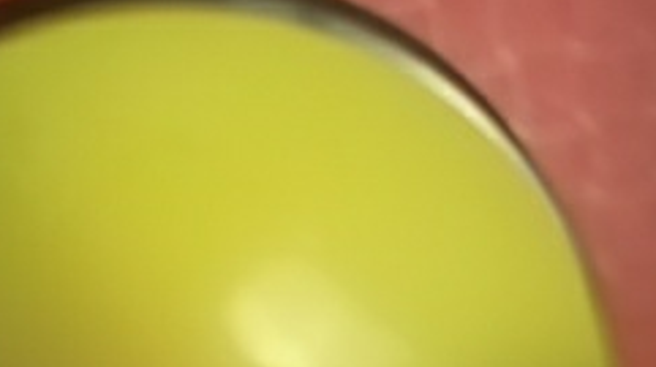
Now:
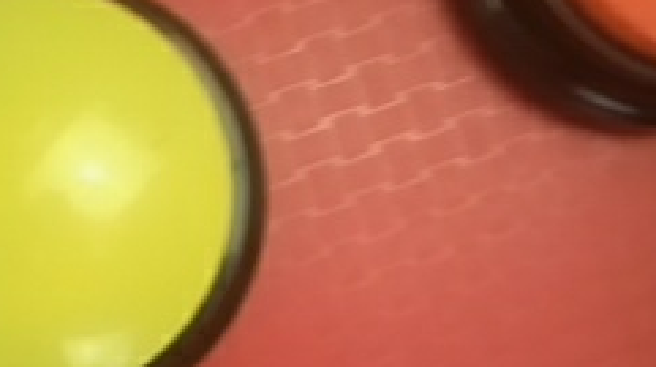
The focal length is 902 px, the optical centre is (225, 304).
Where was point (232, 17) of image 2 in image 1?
[562, 107]
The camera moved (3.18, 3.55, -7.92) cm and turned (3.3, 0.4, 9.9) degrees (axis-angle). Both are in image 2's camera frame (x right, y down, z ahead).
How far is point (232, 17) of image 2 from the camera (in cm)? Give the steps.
Match in image 1: (562, 107)
Lens distortion: small
Without the rotation = (562, 107) rotated by (-3.3, -0.4, -9.9) degrees = (517, 108)
Parallax in x = 517 − 232 = 285 px
Pixels from centre = 517 − 225 = 292 px
Depth = (focal length × move right − pixels from centre × move ahead) / parallax = (902 × 3.18 − 292 × (-7.92)) / 285 = (2868.36 − (-2312.64)) / 285 = 5181 / 285 = 18.2 cm
